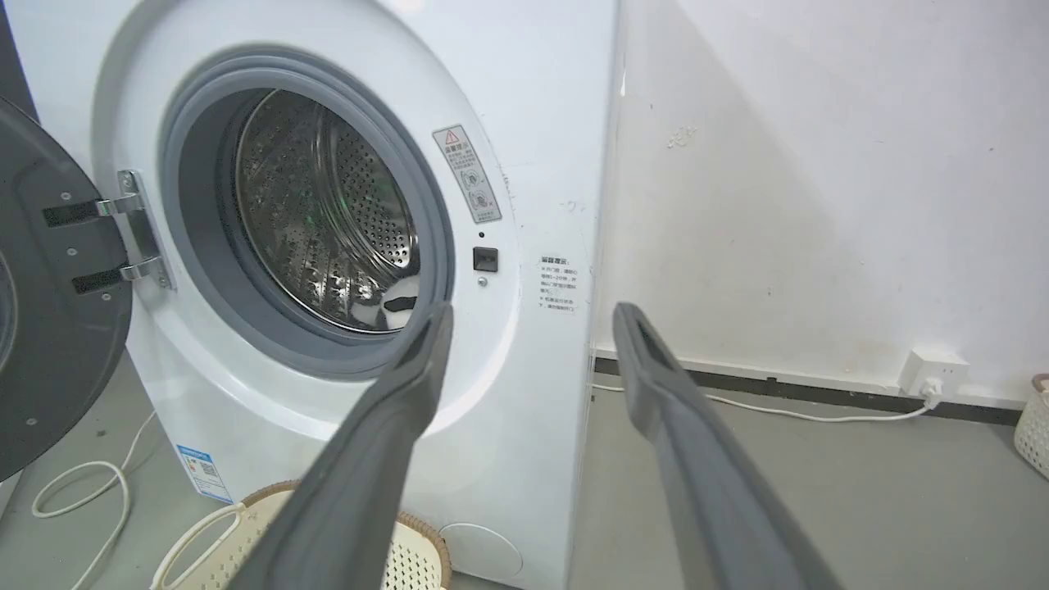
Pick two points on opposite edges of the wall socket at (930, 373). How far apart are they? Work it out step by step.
Physical size ≈ 13.5 cm
Edges: (902, 370), (967, 378)
Size in pixels = sqrt((967 - 902)^2 + (378 - 370)^2) = 65 px
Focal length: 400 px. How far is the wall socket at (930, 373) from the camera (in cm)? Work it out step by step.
Depth = focal length * physical size / size in pixels = 400 * 13.5 / 65 = 83.1 cm
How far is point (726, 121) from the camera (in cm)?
71.3
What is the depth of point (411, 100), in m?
0.34
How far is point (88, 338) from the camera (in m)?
0.44
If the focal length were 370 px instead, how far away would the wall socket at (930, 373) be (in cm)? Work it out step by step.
Depth = focal length * physical size / size in pixels = 370 * 13.5 / 65 = 76.8 cm
